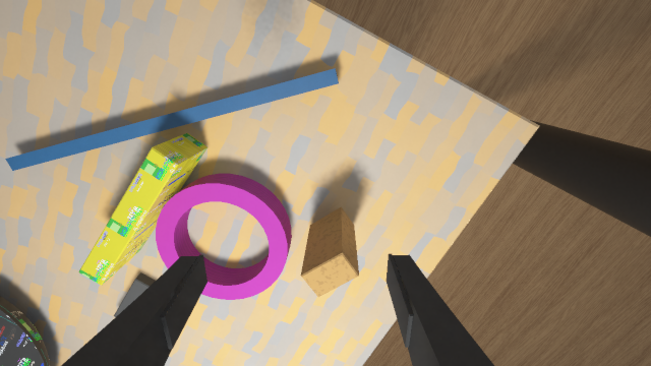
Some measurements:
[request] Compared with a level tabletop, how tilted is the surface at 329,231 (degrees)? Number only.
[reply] 90
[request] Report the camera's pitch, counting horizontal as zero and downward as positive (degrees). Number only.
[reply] 70
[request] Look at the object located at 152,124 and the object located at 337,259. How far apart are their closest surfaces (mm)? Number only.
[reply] 95
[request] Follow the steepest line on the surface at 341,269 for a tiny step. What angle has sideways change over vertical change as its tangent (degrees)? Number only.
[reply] 90
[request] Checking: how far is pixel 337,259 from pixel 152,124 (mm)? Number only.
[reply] 163
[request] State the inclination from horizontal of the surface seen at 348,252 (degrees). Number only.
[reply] 89
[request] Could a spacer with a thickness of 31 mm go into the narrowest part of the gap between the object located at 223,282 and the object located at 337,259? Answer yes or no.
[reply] no
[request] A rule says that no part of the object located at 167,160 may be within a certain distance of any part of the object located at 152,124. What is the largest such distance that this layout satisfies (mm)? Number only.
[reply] 7
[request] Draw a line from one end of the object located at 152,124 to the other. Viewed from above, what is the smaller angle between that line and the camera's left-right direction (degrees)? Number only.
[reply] 14
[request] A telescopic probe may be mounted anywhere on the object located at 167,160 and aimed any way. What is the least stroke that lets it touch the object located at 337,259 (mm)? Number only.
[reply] 103
